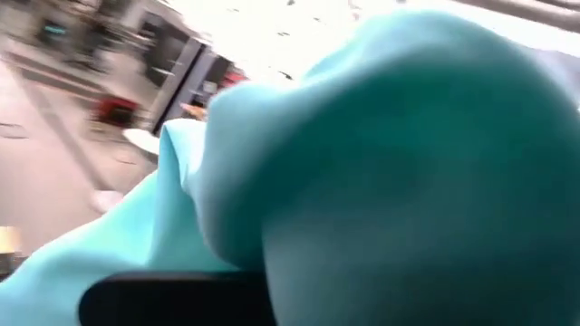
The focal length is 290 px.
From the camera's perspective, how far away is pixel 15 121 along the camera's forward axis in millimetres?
2518

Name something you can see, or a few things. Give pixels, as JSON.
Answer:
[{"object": "cloth", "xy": [273, 227]}]

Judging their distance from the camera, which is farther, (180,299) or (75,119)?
(75,119)

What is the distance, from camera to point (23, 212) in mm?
1762

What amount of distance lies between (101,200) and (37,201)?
42.1cm

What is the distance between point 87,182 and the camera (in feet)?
7.802

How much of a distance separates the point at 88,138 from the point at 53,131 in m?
0.314

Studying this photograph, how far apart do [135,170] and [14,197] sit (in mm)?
1187

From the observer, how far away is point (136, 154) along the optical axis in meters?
3.303

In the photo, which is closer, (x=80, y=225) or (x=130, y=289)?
(x=130, y=289)

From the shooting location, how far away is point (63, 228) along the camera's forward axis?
182.4cm

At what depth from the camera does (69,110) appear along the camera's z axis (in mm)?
3282

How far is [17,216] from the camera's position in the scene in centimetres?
171.6

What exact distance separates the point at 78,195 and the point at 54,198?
181 mm

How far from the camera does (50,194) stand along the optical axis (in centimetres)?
202.4

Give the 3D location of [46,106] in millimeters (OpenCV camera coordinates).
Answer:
(-2558, -600, 3062)

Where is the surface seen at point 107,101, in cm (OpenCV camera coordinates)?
(-214.1, -72.2, 342.7)

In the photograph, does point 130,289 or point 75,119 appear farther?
point 75,119
